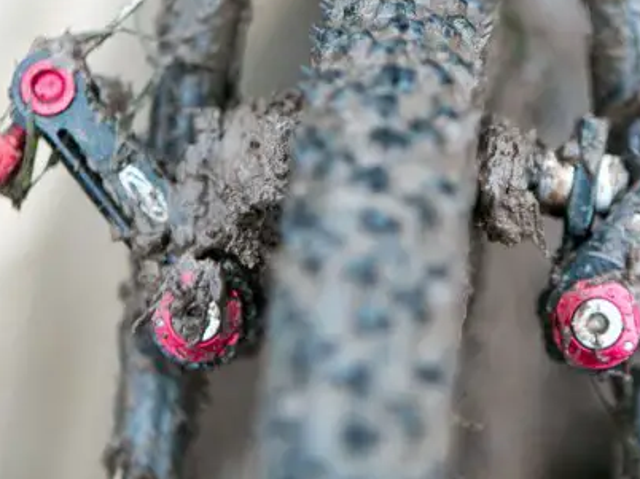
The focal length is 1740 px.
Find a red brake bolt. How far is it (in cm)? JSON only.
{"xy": [209, 339], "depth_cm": 34.7}
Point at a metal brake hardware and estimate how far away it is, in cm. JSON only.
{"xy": [117, 196], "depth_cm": 35.3}
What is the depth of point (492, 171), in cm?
34.0
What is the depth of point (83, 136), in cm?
35.0
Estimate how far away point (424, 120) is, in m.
0.317
